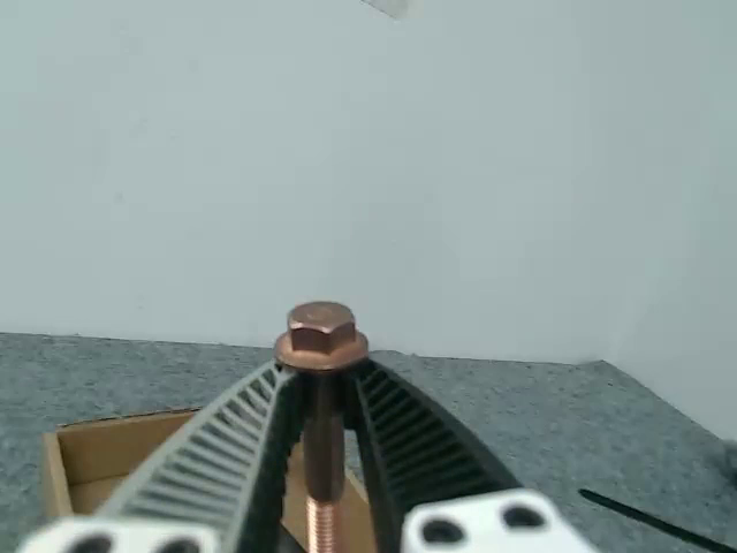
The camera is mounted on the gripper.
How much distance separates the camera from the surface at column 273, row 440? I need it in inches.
Somewhere near 3.8in.
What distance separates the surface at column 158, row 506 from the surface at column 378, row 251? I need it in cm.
Approximately 55.4cm.
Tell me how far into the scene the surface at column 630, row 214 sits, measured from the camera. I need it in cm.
73.4cm or so.
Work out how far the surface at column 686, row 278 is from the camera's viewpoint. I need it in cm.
Estimated at 77.7cm.
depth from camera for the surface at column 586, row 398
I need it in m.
It's about 0.691m away.
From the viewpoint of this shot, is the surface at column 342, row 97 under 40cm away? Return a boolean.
false
